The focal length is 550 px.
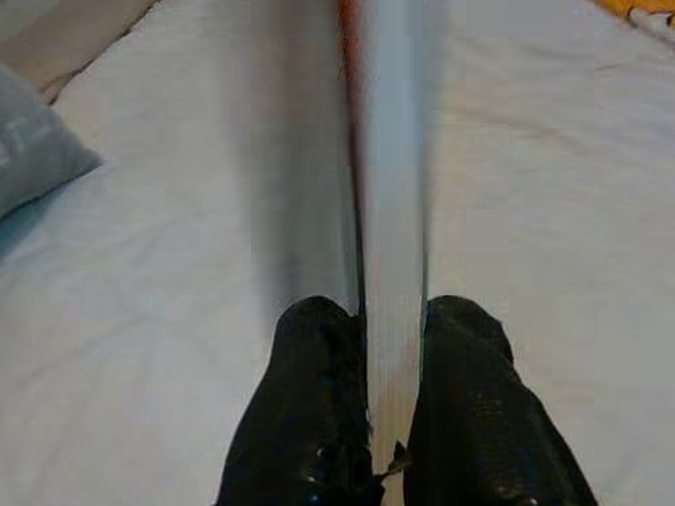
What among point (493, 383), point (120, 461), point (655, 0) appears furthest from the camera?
point (655, 0)

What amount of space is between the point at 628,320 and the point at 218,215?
12.47 inches

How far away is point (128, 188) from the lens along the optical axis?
50.5 cm

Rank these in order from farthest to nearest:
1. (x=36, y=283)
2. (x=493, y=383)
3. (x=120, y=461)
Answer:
(x=36, y=283)
(x=120, y=461)
(x=493, y=383)

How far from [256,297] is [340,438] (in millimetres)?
325

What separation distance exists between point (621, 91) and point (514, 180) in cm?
22.7

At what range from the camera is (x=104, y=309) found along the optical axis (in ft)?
1.255

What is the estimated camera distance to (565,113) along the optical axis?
1.872 ft

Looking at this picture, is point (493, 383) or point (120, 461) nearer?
point (493, 383)

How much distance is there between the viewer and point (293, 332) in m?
0.079

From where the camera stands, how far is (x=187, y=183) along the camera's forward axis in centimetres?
50.8

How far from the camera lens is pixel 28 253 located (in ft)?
1.432

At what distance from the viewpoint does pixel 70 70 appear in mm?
739

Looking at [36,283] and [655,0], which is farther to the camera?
[655,0]

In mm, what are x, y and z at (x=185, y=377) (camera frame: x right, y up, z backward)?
(-92, -76, -332)

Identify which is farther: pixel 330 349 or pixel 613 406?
pixel 613 406

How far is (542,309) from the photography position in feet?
1.178

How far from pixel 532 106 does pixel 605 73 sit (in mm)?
131

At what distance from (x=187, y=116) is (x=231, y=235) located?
9.51 inches

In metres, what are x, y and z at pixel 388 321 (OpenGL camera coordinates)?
(0.007, -0.009, -0.071)

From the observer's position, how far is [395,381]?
71mm

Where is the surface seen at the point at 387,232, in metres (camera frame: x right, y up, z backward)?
(0.006, 0.003, -0.073)
